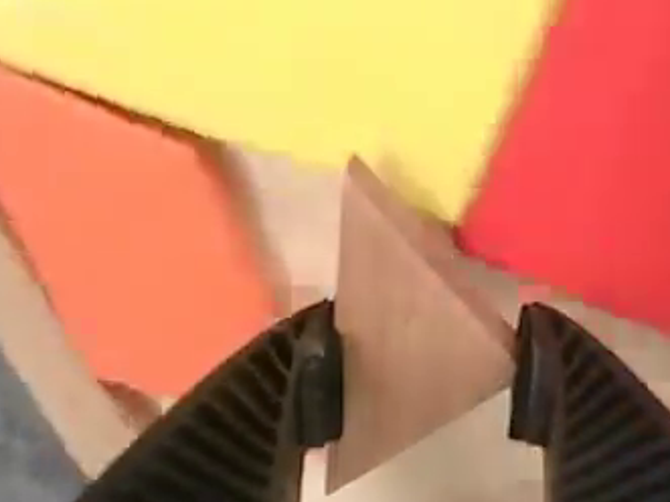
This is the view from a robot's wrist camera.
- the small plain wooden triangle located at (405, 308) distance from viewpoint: 0.114 m
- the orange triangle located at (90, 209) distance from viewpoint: 0.122 m
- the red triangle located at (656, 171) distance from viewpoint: 0.125 m
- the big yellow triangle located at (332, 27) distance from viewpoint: 0.115 m
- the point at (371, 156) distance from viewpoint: 0.122 m
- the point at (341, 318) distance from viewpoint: 0.118 m
